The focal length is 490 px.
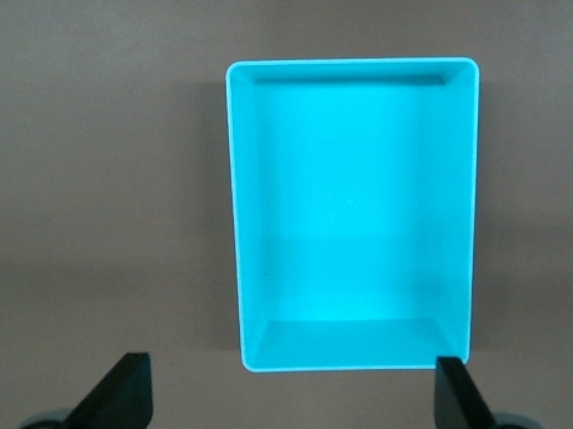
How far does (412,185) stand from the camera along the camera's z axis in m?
0.558

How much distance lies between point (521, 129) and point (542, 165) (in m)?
0.051

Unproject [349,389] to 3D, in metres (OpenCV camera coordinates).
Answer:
(0.081, 0.223, 0.623)

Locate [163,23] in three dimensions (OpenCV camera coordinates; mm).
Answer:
(-139, -217, 550)

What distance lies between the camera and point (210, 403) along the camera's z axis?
0.644 metres

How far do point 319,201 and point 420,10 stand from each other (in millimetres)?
246

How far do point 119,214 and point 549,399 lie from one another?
58.8 centimetres

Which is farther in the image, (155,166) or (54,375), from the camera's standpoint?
(54,375)

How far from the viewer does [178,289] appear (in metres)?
0.615

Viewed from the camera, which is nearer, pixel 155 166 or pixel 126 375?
pixel 126 375

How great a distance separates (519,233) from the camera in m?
0.562

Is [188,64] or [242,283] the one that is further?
[188,64]

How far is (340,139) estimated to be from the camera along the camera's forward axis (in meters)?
0.554

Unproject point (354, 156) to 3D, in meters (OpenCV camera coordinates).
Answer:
(0.080, -0.067, 0.557)

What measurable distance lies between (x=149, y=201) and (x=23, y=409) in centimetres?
32.9

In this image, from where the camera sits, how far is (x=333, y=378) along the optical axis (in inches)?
24.48

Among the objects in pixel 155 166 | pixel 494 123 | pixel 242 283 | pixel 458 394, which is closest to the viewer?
pixel 458 394

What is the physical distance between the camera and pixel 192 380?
639 mm

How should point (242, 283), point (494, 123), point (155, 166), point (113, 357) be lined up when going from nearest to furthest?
point (242, 283) → point (494, 123) → point (155, 166) → point (113, 357)

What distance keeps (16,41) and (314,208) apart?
1.285 feet

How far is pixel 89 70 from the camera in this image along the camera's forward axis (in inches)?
22.42

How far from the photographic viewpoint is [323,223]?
0.576 m

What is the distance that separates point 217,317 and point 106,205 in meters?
0.190
